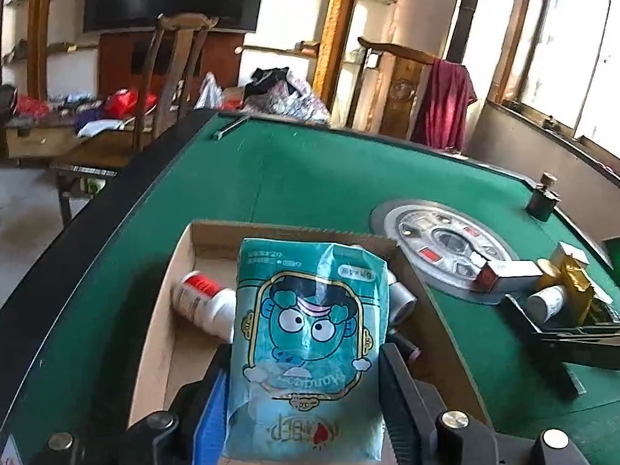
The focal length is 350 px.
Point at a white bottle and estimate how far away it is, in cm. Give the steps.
Position in the image: (206, 303)
Endpoints: (197, 326), (219, 285)
Size in pixels = sqrt((219 - 197)^2 + (326 - 285)^2) = 47 px
Physical size ≈ 3.3 cm
Depth = focal length * physical size / size in pixels = 350 * 3.3 / 47 = 24.6 cm
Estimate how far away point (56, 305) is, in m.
0.234
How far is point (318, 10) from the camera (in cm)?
185.9
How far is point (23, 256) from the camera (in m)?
1.217
